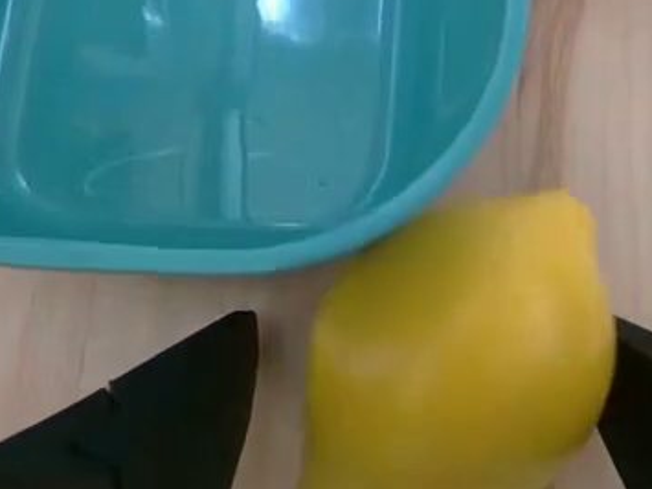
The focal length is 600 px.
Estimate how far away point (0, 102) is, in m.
0.117
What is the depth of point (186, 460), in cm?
7.5
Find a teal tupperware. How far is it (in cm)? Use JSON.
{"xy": [153, 87], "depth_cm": 11.9}
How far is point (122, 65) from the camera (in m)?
0.120
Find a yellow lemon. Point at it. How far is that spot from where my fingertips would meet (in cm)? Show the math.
Where the fingertips would meet: at (423, 344), depth ≈ 11.0 cm
Yellow lemon: at (463, 344), depth ≈ 7.8 cm
Forward = object depth − fingertip depth = 7.8 − 11.0 = -3.2 cm
Right of the fingertips ≈ 0.2 cm
Down from the fingertips ≈ -0.5 cm
Distance = √(forward² + right² + down²) = √((-3.2)² + 0.2² + (-0.5)²) = 3.2 cm
